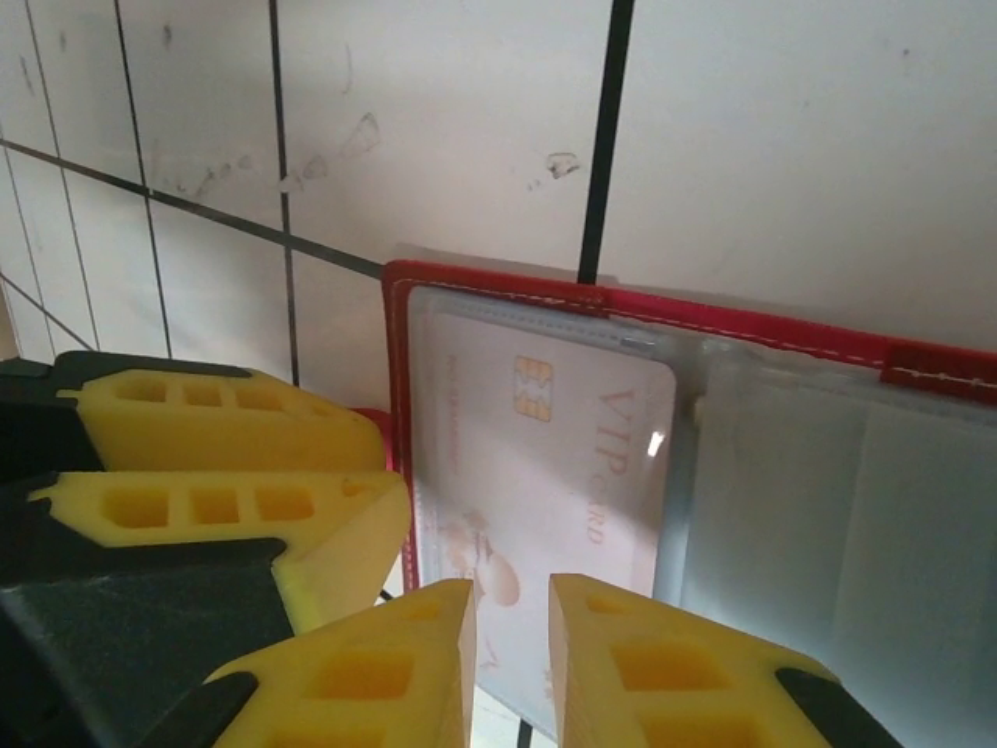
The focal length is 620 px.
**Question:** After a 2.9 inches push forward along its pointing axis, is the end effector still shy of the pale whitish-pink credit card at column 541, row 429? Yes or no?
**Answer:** no

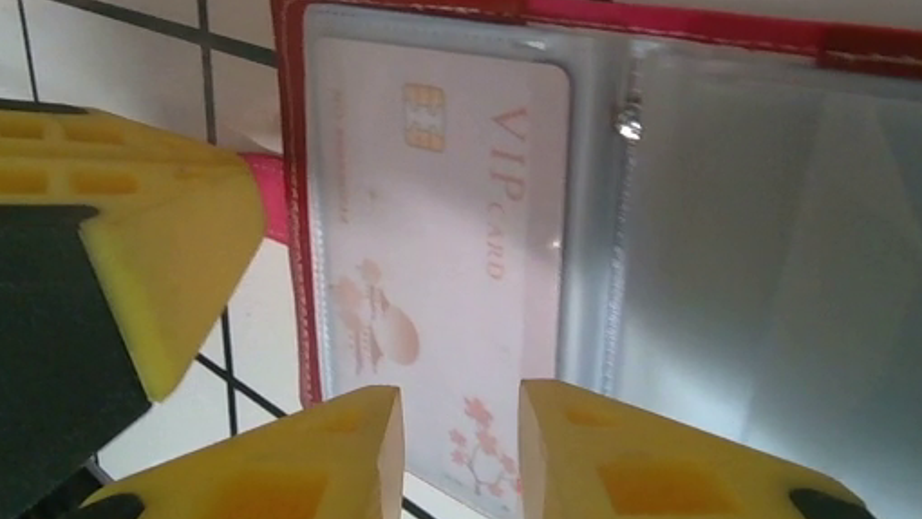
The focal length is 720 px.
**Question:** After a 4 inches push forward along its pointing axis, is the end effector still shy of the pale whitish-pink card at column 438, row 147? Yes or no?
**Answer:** no

